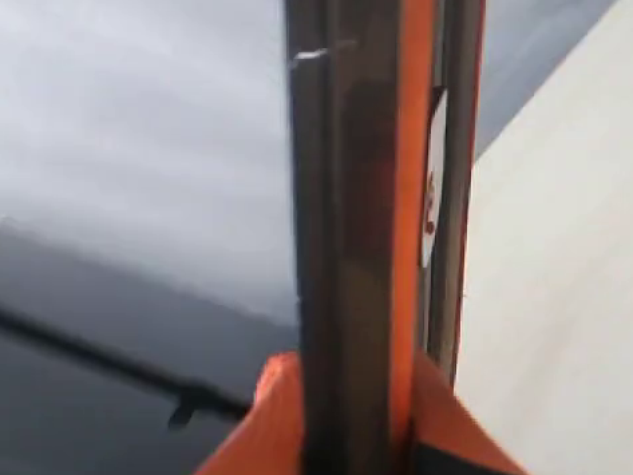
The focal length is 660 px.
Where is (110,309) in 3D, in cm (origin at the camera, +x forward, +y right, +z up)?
(71.6, -21.8, -7.7)

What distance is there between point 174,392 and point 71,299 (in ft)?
0.47

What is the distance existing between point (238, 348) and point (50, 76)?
36.2 cm

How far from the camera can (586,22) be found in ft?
1.88

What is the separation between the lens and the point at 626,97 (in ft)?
1.54

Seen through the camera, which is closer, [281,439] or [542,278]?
[281,439]

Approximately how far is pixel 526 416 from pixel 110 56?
0.42 metres

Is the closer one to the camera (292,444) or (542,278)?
(292,444)

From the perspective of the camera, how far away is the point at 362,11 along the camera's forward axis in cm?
6.0

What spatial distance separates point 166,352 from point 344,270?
28.66 inches

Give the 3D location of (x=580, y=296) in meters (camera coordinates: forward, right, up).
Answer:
(0.429, 0.174, -0.039)

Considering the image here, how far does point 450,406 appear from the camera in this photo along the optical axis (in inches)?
3.67

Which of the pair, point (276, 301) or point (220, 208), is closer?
point (220, 208)

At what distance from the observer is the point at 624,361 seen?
38.2 cm

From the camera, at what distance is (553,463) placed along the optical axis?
396 mm

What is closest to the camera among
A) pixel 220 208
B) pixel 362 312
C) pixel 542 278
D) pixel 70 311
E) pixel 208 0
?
pixel 362 312

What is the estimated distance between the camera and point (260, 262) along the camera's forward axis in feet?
2.31

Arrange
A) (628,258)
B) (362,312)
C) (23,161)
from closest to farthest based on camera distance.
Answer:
(362,312)
(628,258)
(23,161)

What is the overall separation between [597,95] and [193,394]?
494mm

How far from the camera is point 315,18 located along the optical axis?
6.1 centimetres

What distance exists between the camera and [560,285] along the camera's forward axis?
448mm

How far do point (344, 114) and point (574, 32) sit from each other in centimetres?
58.9

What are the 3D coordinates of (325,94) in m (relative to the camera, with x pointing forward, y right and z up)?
(0.063, 0.001, 0.014)
